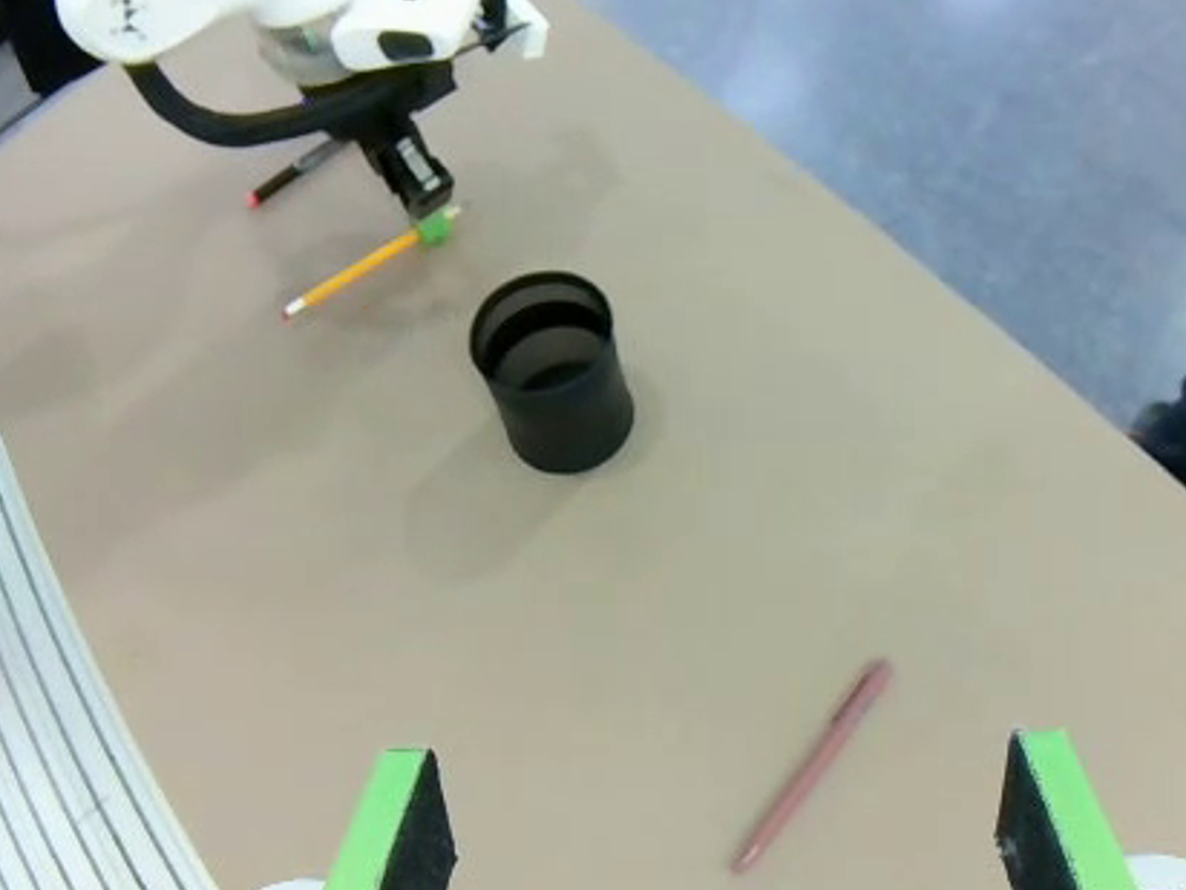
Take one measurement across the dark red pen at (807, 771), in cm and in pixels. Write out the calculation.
True span: about 14.2 cm
Endpoints: (736, 873), (885, 661)
Apparent span = sqrt((885 - 736)^2 + (873 - 661)^2) = 259 px
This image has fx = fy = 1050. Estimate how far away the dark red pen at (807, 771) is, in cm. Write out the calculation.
Distance = focal length * true span / apparent span = 1050 * 14.2 / 259 = 57.6 cm
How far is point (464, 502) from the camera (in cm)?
63.3
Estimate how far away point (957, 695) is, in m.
0.56
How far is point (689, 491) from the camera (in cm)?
62.9
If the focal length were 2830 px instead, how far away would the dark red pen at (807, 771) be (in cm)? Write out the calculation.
Distance = focal length * true span / apparent span = 2830 * 14.2 / 259 = 155.2 cm
